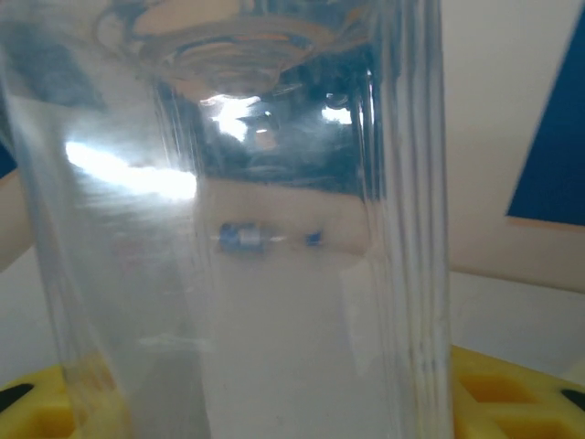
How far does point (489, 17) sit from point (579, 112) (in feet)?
0.47

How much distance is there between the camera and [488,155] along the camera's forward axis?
443mm

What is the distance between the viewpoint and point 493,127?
1.370 feet

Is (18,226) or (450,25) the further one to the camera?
(18,226)

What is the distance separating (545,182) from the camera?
440 mm

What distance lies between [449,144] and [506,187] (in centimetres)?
9.7

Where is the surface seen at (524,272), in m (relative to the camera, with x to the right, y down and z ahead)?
(0.357, 0.080, 0.544)

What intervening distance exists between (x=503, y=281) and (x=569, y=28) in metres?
0.36

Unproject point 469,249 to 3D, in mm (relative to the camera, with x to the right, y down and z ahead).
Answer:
(277, 46, 554)

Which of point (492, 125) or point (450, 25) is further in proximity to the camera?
point (492, 125)

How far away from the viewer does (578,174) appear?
41.9cm

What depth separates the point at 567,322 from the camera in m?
0.50

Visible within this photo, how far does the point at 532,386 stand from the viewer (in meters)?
0.06

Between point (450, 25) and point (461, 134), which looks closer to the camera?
point (450, 25)

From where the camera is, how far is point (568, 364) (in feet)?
1.50

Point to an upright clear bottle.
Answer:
(275, 230)

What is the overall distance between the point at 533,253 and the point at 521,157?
0.17 meters

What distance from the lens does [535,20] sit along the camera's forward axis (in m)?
0.34
